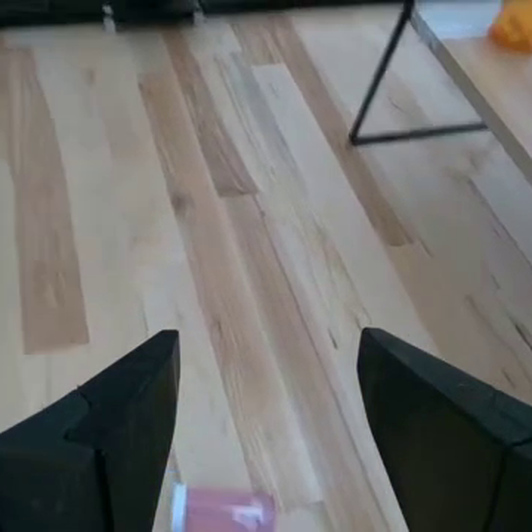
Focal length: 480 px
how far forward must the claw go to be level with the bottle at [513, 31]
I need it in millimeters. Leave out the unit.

291

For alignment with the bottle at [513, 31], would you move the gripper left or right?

right

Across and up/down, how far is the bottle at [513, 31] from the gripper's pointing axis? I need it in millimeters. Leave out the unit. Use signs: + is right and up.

[199, 96]

